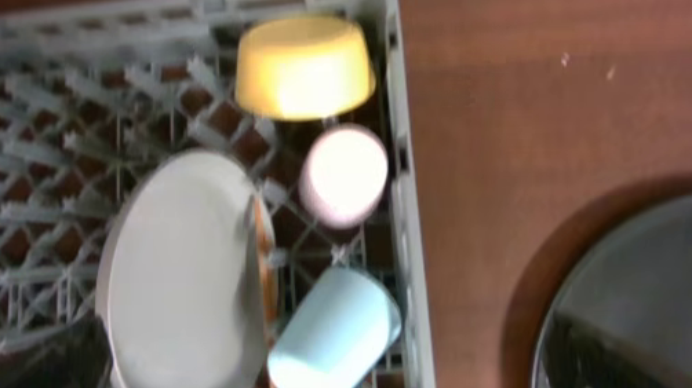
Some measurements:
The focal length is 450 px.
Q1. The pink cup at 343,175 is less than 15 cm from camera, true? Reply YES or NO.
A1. NO.

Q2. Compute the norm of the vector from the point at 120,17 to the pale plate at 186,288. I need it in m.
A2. 0.237

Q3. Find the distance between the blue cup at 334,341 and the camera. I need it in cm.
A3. 30.4

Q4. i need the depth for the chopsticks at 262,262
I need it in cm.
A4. 35.1

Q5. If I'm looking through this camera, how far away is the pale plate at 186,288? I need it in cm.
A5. 30.8

